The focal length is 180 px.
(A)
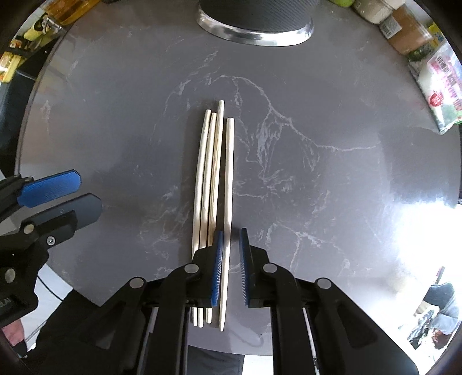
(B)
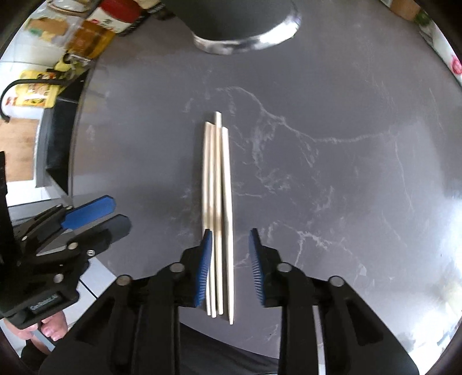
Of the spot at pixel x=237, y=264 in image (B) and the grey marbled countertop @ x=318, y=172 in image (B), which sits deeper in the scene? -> the spot at pixel x=237, y=264 in image (B)
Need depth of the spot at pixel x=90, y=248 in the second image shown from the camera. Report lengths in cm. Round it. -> approx. 9 cm
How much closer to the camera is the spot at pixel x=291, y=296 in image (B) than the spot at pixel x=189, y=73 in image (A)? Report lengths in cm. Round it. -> 6 cm
